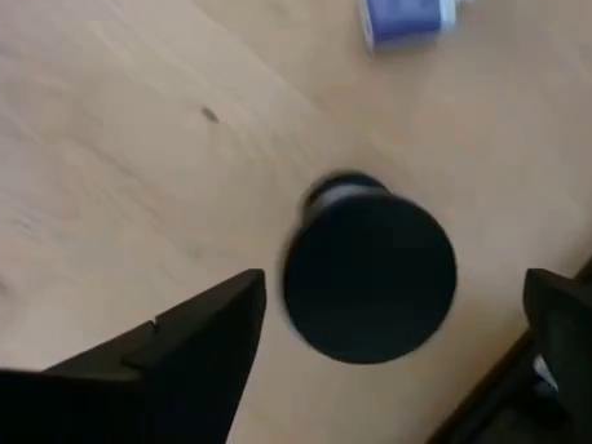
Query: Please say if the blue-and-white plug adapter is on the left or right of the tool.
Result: right
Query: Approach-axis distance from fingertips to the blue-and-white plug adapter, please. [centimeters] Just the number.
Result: 9.1
